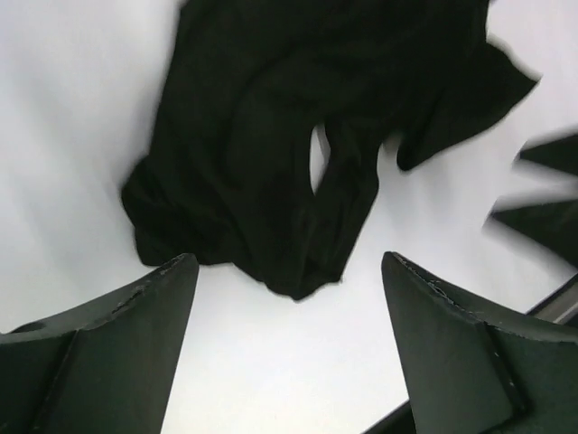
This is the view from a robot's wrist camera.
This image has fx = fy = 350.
sensor-to-pixel (x=124, y=205) distance (centimetres)	20.6
pixel (x=387, y=316) camera depth (centimetres)	28.9
farther of pixel (x=350, y=242) and pixel (x=561, y=223)	pixel (x=350, y=242)
pixel (x=174, y=250) depth (centimetres)	21.3
sensor-to-pixel (x=377, y=193) distance (centimetres)	26.8
pixel (x=479, y=57) depth from viewpoint (centimetres)	26.9
